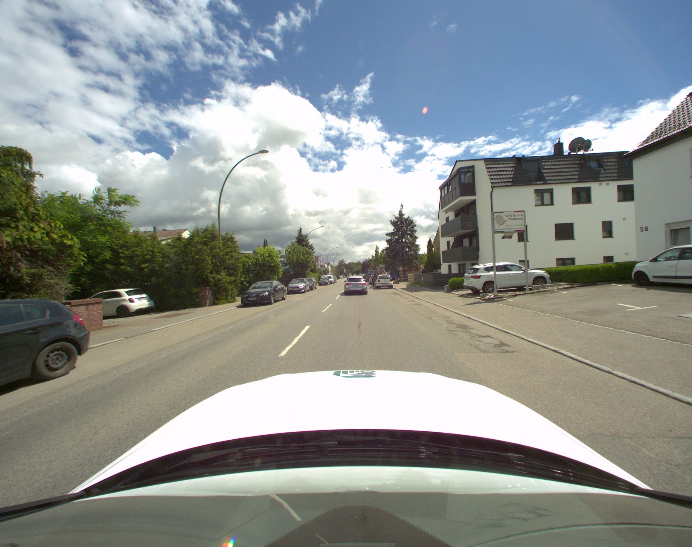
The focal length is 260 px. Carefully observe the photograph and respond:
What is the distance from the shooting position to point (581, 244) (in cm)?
2065

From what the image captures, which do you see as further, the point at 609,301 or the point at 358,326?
the point at 609,301

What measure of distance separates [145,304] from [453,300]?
16.6 metres

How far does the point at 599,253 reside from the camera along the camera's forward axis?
20.7 m

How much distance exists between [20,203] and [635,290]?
747 inches

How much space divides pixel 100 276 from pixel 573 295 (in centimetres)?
2497

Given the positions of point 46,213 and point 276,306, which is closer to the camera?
point 46,213

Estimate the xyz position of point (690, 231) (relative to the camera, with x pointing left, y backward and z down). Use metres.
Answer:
(-16.27, -12.41, -1.91)

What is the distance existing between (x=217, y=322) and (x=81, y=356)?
195 inches

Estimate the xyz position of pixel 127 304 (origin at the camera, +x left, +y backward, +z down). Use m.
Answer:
(11.60, -13.43, 1.69)

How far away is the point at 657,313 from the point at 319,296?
16425 mm

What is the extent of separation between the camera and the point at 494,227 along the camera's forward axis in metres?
12.6

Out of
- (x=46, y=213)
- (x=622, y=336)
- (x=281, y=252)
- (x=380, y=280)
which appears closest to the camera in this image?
(x=622, y=336)

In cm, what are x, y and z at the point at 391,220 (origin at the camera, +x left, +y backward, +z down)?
(-668, -4236, -835)

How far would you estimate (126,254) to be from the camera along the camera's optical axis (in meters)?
15.7

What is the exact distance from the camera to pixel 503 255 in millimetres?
20696

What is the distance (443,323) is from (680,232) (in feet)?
48.8

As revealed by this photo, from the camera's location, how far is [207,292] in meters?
15.6

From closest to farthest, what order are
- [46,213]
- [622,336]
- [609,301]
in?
[622,336]
[46,213]
[609,301]

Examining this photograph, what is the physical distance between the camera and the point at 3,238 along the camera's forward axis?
5804 mm

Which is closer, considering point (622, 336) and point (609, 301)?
point (622, 336)

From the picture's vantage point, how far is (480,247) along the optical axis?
2321 cm

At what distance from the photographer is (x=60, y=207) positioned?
9.47 meters
